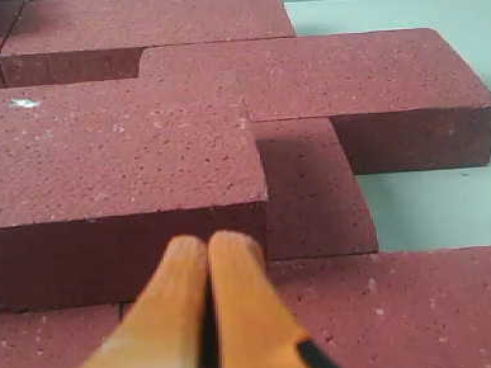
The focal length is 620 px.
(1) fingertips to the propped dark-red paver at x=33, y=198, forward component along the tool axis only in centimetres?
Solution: 13.4 cm
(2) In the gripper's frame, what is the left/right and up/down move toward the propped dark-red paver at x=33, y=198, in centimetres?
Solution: 7.4 cm left, 5.3 cm down
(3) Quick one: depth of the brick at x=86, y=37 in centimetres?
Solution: 51.5 cm
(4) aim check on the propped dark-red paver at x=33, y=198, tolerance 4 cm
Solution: no
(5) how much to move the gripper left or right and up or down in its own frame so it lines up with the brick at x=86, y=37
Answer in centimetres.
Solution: 9.9 cm left, 4.8 cm down
